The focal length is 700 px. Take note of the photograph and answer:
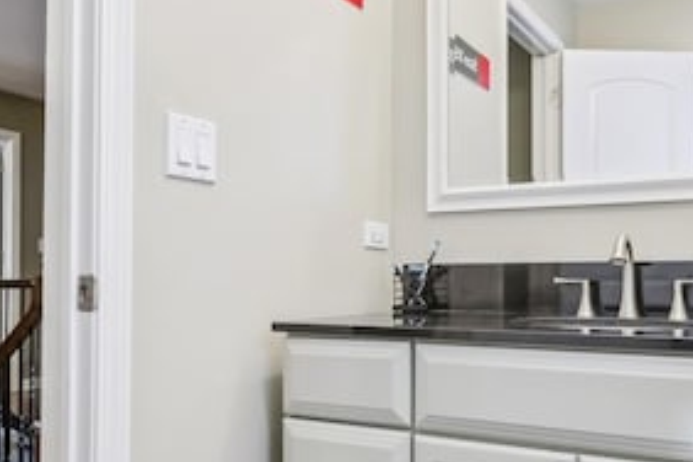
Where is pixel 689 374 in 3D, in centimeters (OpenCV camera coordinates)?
(53, 22, 101)

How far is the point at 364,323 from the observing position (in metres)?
1.40

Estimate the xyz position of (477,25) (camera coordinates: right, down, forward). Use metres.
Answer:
(0.37, -0.57, 1.88)

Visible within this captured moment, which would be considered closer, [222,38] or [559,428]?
[559,428]

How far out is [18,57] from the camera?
5.13 metres

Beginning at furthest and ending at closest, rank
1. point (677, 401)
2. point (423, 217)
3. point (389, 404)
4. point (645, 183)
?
point (423, 217)
point (645, 183)
point (389, 404)
point (677, 401)

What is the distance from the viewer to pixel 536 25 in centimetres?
182

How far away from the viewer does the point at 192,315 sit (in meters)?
1.36

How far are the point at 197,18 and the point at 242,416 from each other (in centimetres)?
80

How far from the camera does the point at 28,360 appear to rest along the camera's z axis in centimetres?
575

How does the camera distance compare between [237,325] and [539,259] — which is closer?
[237,325]

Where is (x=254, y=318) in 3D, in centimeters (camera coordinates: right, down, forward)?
(-19, 18, 151)

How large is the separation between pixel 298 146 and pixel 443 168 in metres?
0.45

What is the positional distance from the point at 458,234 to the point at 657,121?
23.1 inches

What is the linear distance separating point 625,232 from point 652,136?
0.79ft

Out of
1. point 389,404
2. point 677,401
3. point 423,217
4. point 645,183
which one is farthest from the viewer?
point 423,217

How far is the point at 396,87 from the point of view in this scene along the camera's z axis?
1.98 m

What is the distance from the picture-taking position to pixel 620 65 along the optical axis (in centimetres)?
168

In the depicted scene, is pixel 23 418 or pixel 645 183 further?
pixel 23 418

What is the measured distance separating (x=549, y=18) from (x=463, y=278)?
2.40 ft

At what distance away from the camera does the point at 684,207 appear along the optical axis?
1554mm

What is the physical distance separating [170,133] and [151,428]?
20.7 inches

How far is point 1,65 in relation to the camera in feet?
17.5
